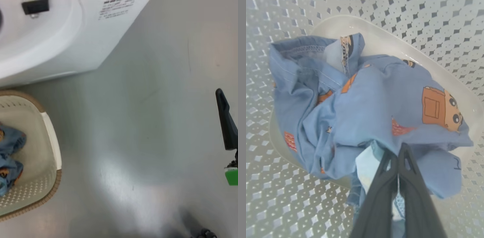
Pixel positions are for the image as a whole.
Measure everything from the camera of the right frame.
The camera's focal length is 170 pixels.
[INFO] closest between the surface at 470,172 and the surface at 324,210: The surface at 324,210
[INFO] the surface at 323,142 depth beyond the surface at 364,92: 4.2 cm
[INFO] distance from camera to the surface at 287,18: 15.0 cm
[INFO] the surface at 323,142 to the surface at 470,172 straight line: 17.6 cm
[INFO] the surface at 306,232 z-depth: 14.1 cm
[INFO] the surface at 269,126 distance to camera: 18.2 cm
